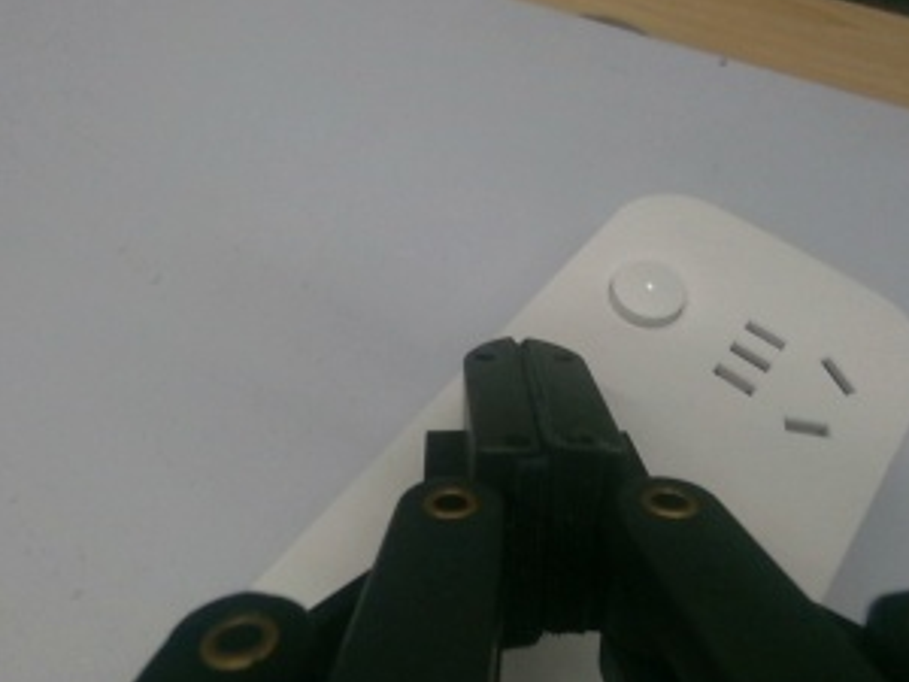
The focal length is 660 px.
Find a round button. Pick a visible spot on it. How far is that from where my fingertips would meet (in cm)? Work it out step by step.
Where the fingertips would meet: at (496, 395), depth ≈ 11.2 cm
Round button: at (646, 289), depth ≈ 12.5 cm
Forward = object depth − fingertip depth = 12.5 − 11.2 = 1.3 cm
Right of the fingertips ≈ 3.0 cm
Down from the fingertips ≈ -1.9 cm
Straight-line distance = √(forward² + right² + down²) = √(1.3² + 3.0² + (-1.9)²) = 3.8 cm
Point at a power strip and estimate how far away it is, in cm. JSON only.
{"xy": [759, 365], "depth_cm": 11.9}
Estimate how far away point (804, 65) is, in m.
0.237
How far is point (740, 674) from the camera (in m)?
0.049
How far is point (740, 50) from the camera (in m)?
0.240
